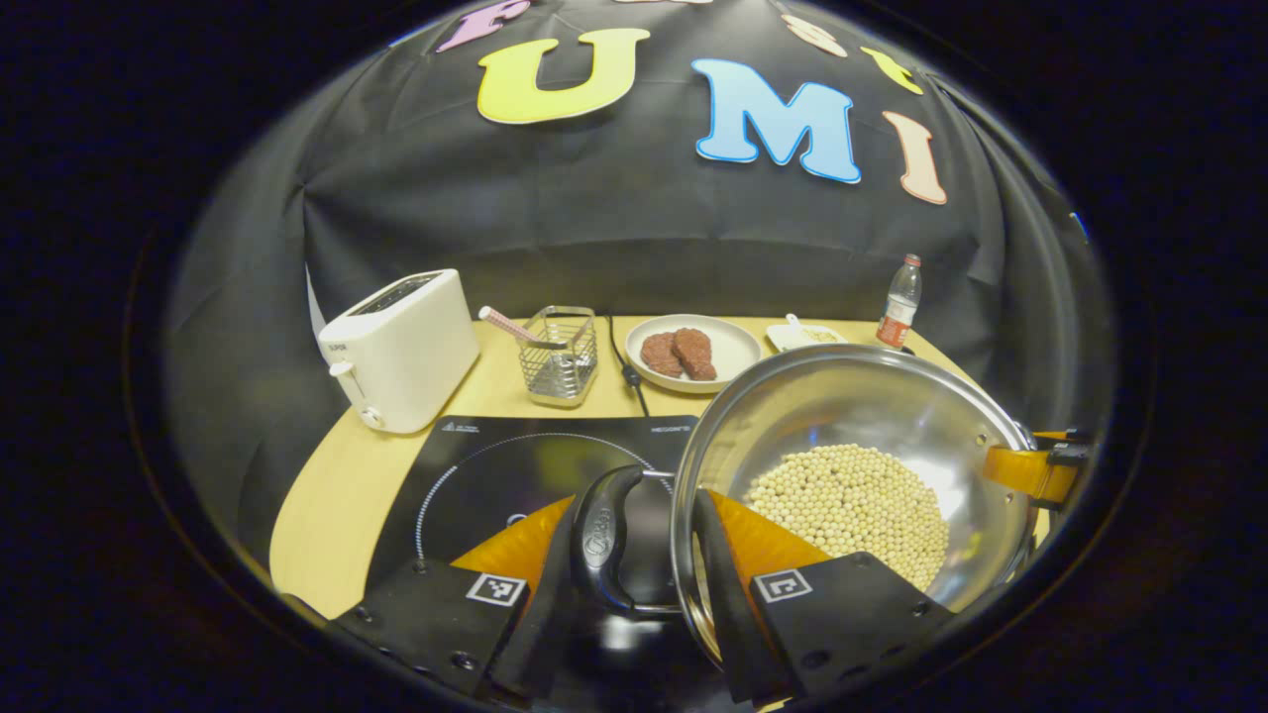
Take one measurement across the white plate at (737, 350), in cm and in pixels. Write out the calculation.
Actual size: about 21.8 cm
Opposite edges: (626, 353), (761, 353)
Apparent size = 761 - 626 = 135 px
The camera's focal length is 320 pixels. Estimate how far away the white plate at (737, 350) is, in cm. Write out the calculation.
Distance = focal length * actual size / apparent size = 320 * 21.8 / 135 = 51.7 cm
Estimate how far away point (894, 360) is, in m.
0.195
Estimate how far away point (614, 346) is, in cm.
51.1
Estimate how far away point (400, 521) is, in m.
0.178
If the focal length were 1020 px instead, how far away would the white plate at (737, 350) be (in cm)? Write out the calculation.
Distance = focal length * actual size / apparent size = 1020 * 21.8 / 135 = 164.7 cm
